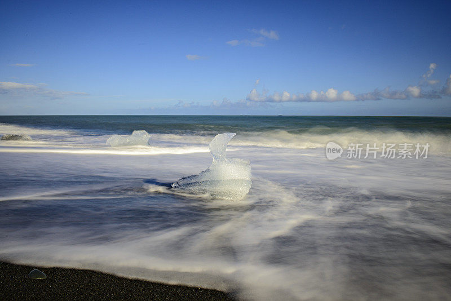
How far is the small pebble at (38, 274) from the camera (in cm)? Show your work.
Edges: (28, 274), (46, 276)
Physical size ≈ 9.1 cm
Apparent size = √((46 - 28)² + (276 - 274)²) = 18 px
Focal length ≈ 290 px
Depth = focal length × physical size / apparent size = 290 × 9.1 / 18 = 146.6 cm
